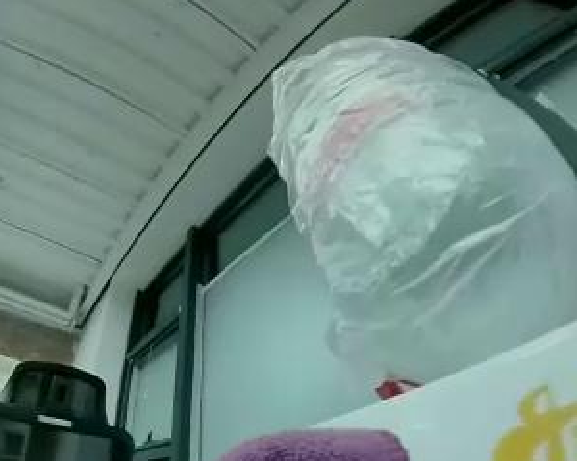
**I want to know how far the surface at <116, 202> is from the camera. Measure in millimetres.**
2177 mm.

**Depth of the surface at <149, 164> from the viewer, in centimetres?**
208.3 cm.

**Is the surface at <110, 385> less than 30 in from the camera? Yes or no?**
No.

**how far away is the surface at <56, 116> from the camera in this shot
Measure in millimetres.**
1664 mm.

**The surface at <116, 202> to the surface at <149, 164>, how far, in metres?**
0.446 m.

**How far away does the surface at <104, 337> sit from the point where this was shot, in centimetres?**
186.4 cm.

